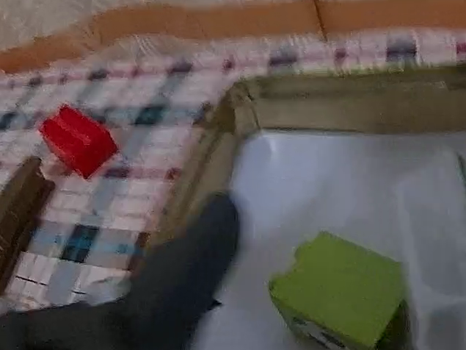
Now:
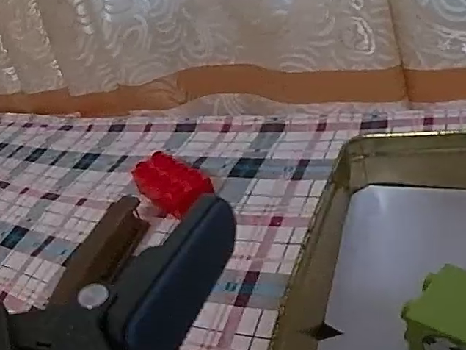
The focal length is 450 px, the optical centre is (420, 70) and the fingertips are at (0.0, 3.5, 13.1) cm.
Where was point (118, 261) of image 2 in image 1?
[24, 225]
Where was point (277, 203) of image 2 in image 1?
[175, 153]
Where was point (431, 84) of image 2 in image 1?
[345, 15]
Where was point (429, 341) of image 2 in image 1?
[299, 322]
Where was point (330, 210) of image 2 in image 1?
[209, 162]
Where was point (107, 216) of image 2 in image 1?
[13, 178]
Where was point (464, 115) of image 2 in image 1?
[379, 49]
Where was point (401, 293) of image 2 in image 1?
[274, 261]
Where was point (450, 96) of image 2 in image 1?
[366, 27]
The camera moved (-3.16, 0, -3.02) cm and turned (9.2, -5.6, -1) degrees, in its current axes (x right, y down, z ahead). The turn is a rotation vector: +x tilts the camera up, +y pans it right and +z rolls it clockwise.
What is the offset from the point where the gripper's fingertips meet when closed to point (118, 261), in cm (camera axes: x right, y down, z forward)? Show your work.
In image 1: (24, 225)
Lens distortion: too large to triangulate
Estimated depth: about 20.1 cm
Right of the camera: about -17.6 cm
Down from the camera: about 11.1 cm
From the fingertips = (right, down, depth) - fingertips = (-17.6, 11.1, 20.1) - (0.0, 3.5, 13.1) = (-17.6, 7.6, 7.0) cm
Is that point where the fingertips would close? no
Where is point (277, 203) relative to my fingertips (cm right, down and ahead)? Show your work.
In image 1: (175, 153)
Lens distortion: too large to triangulate
Estimated depth: about 26.7 cm
Right of the camera: about -9.1 cm
Down from the camera: about 8.4 cm
From the fingertips = (right, down, depth) - fingertips = (-9.1, 8.4, 26.7) - (0.0, 3.5, 13.1) = (-9.1, 4.9, 13.6) cm
Is that point where the fingertips would close? no
